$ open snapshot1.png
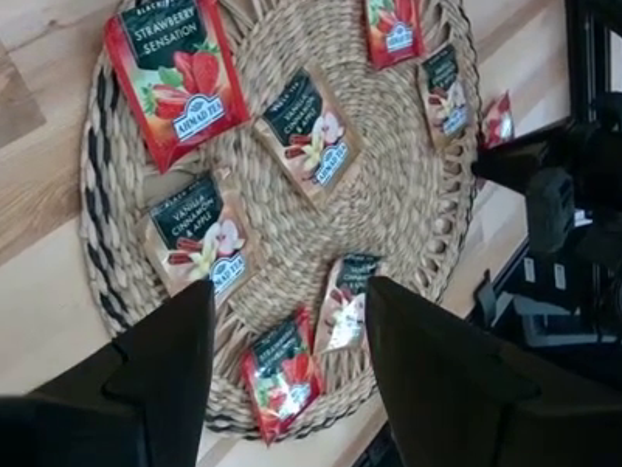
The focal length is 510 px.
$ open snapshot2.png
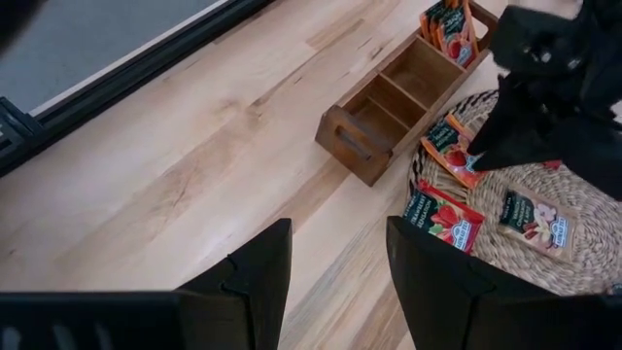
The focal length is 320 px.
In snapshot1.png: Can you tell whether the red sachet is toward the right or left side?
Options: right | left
left
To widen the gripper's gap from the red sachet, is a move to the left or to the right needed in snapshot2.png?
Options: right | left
left
